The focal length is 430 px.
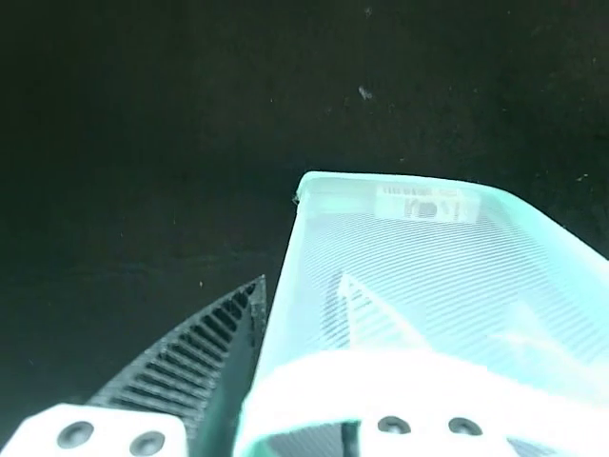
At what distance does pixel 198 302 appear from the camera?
285 millimetres

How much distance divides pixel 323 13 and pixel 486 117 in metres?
0.118

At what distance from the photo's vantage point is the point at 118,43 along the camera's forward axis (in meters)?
0.287

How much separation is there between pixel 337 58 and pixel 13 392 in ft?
1.059

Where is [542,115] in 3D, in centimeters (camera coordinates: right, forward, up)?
(14.0, 25.3, 6.3)

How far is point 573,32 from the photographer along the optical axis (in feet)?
0.812

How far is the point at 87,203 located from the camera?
0.966 ft

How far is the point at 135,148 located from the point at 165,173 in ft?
0.088

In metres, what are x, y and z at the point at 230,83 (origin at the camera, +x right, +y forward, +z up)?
(-0.047, 0.275, 0.090)

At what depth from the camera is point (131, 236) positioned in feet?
0.952

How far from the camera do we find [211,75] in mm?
277

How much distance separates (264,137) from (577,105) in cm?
18.6

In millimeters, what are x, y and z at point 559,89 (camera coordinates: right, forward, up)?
(148, 251, 78)

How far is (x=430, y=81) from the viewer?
26.0cm

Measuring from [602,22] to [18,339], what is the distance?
0.429m

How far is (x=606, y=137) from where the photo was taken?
0.249 m

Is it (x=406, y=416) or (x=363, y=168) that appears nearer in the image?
(x=406, y=416)

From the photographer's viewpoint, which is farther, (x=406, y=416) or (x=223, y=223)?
(x=223, y=223)

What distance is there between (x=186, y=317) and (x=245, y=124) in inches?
5.24

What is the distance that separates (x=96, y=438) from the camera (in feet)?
0.232
